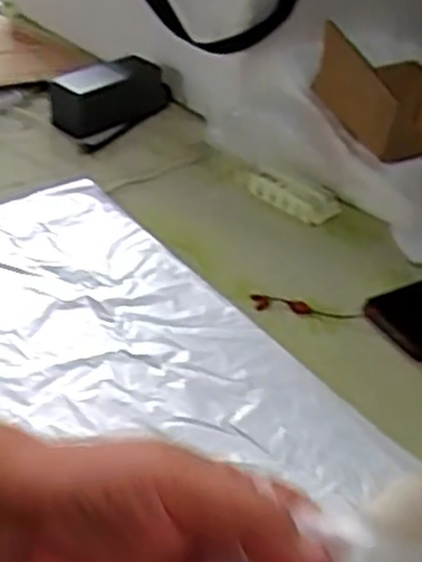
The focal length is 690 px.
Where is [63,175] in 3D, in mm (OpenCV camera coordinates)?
(-154, -106, 740)

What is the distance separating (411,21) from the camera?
3.157ft

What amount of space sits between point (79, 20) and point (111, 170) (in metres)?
0.32

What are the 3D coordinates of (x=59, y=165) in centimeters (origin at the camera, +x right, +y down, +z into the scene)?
(-16.0, -11.8, 75.0)

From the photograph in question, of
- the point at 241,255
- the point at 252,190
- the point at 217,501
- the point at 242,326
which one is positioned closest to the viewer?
the point at 217,501

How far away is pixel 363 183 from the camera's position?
2.427 ft

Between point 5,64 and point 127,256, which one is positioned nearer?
point 127,256

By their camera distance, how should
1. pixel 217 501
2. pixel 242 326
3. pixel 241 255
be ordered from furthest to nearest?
1. pixel 241 255
2. pixel 242 326
3. pixel 217 501

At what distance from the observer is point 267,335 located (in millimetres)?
580

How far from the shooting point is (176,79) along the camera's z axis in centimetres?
85.6

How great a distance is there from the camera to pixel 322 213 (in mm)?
719

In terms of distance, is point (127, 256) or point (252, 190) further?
point (252, 190)

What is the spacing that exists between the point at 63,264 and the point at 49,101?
30.1 centimetres

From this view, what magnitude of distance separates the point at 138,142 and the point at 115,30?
17.9cm

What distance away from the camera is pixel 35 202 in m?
0.70

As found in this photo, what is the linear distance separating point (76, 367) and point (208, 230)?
0.758 feet

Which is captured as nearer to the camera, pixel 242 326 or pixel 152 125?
pixel 242 326

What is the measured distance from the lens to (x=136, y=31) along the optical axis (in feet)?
2.82

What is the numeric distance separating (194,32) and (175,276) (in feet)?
0.96

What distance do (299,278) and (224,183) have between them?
0.19 meters

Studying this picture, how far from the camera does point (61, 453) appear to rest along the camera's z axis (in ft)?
0.87

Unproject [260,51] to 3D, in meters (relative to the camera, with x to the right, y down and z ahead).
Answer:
(0.052, -0.240, 0.794)

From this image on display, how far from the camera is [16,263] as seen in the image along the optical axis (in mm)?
620
